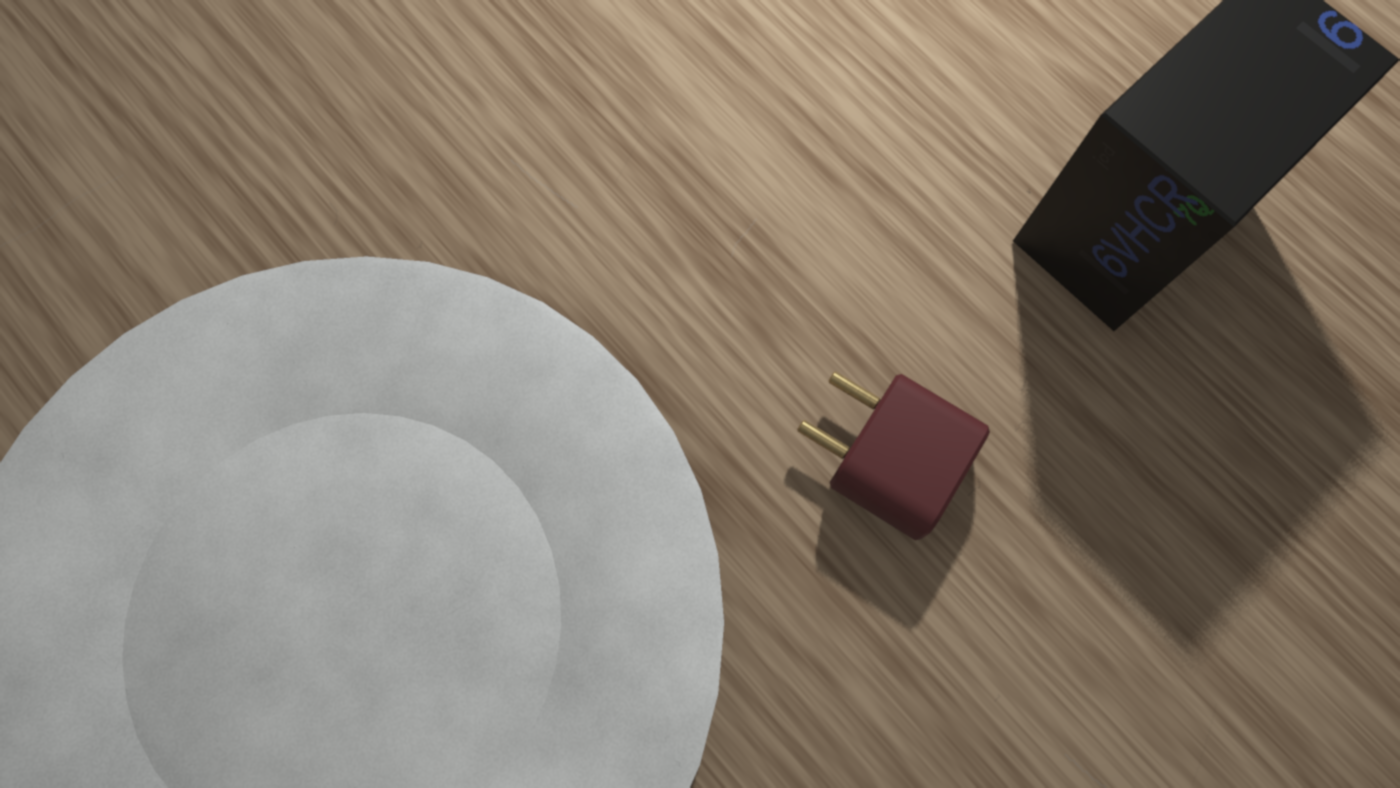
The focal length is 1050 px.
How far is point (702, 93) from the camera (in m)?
0.374
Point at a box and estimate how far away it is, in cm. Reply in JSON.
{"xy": [1197, 147], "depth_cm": 27.7}
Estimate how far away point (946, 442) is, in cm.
31.4
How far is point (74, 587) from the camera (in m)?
0.316
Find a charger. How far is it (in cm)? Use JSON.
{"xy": [903, 454], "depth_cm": 31.3}
